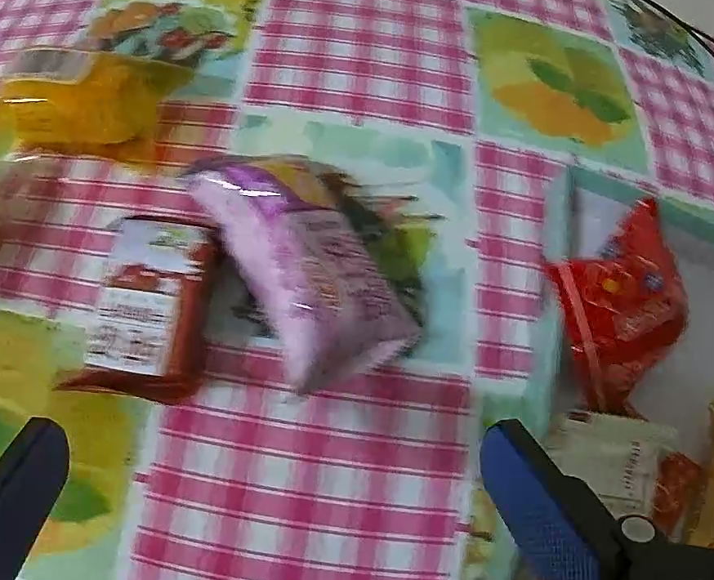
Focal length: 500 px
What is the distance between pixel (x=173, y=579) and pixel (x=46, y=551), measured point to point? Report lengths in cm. 5.4cm
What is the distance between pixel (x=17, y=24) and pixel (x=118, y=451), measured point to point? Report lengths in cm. 30.2cm
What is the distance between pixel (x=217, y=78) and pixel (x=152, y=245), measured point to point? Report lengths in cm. 11.8cm
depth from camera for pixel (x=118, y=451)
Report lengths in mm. 174mm
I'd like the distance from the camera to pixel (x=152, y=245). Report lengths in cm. 18.3cm
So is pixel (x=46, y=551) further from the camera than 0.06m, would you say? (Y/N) Y
